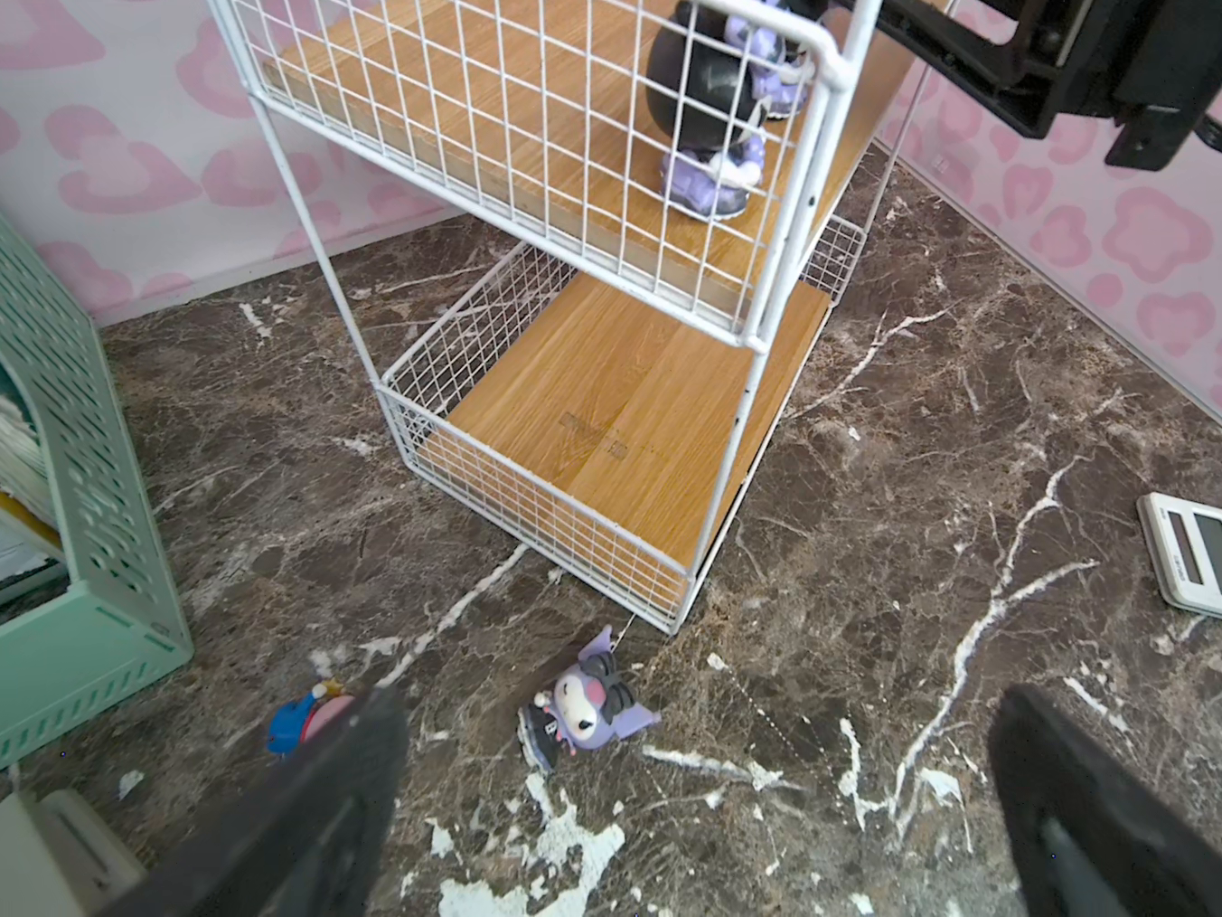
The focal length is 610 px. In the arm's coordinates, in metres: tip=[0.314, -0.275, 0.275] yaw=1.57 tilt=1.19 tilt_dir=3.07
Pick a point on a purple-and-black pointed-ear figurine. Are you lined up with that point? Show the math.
Purple-and-black pointed-ear figurine: pixel (588, 711)
Where the gripper would land, going straight down: (598, 863)
Error right in the picture ≈ -0.012 m
Error up in the picture ≈ 0.054 m
Picture right, in the arm's axes = (cos(yaw), sin(yaw)) = (cos(1.57), sin(1.57)) = (0.001, 1.000)
Picture up, in the arm's axes = (-sin(yaw), cos(yaw)) = (-1.000, 0.001)
Move = error right × picture right + error up × picture up = -0.012 × (0.001, 1.000) + 0.054 × (-1.000, 0.001) = (-0.054, -0.012) m
Target = tip + move = (0.314, -0.275) + (-0.054, -0.012) = (0.260, -0.287) m
Length of the move = √((-0.054)² + (-0.012)²) = 0.055 m
Lined up (within 0.02 m)? 0.055 ≥ 0.02, so no
